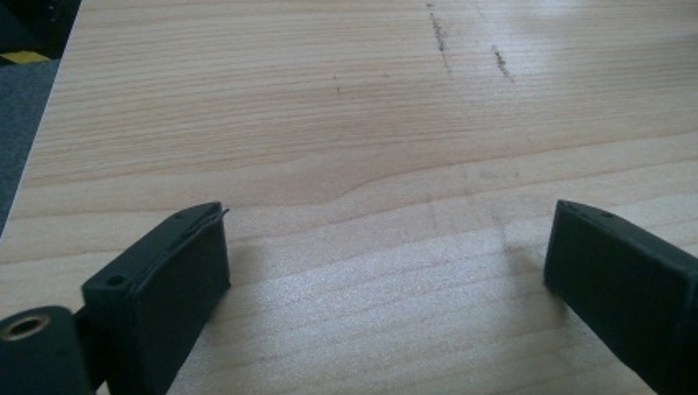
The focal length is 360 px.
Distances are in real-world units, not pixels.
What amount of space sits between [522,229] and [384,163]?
0.046 metres

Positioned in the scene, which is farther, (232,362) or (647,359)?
(232,362)

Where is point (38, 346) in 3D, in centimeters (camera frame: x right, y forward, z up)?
(-4.4, 5.0, -2.1)

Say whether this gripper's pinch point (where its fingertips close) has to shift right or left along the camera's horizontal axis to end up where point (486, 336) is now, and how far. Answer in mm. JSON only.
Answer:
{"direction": "right", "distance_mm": 26}

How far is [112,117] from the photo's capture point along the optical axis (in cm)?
12.6

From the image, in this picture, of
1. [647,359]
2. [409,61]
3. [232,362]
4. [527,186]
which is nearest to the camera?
[647,359]

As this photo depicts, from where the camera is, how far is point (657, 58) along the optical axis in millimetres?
137

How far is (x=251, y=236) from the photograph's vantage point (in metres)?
0.105

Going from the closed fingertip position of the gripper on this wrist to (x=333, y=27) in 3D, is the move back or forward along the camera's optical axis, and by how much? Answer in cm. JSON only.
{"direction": "forward", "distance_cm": 3.3}

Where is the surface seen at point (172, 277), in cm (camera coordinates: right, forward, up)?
(-3.3, 6.5, -1.5)

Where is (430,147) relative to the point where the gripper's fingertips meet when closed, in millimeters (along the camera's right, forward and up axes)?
(17, 6, 24)

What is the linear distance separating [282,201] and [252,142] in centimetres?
2.6

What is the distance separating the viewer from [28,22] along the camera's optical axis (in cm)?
100.9

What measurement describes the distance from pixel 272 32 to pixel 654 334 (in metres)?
0.151

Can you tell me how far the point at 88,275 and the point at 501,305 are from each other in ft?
0.374

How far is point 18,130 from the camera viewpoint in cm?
88.0

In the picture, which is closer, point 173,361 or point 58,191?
point 173,361

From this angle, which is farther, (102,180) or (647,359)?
(102,180)

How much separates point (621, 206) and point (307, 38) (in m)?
0.126

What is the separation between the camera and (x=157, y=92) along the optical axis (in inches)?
5.17

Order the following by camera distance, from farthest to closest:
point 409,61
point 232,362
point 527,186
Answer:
1. point 409,61
2. point 527,186
3. point 232,362

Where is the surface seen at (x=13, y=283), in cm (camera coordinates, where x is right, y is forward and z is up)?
(-9.3, 9.9, -2.4)

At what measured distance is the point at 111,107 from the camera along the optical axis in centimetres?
12.8

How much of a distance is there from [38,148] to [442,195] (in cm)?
13.6

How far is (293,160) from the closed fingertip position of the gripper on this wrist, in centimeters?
3.4

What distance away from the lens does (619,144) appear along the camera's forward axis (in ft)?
0.391

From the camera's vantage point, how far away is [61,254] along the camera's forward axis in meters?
0.103
